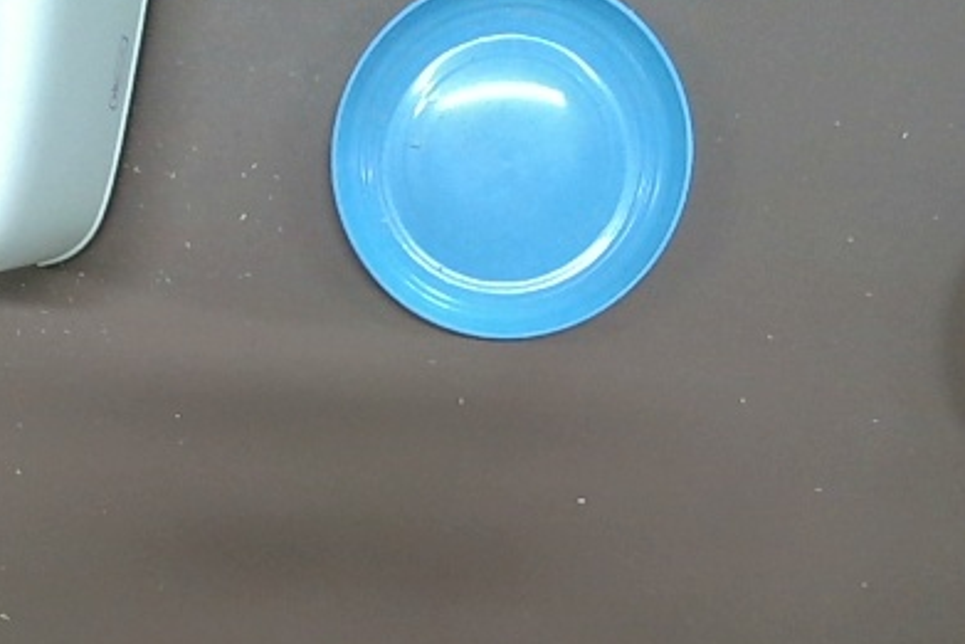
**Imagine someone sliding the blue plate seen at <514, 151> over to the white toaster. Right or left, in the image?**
left

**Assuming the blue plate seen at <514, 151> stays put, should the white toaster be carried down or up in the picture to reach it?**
down

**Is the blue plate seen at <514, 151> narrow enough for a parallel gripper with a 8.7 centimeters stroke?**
No

